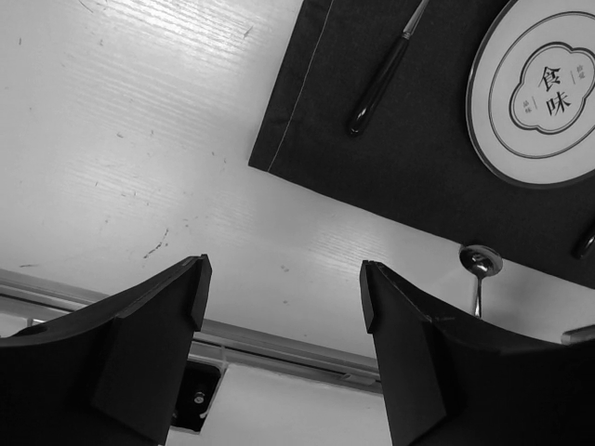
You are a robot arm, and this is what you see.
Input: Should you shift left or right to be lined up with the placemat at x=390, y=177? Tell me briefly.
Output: Right.
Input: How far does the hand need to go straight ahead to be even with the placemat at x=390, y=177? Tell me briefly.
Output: 164 mm or so.
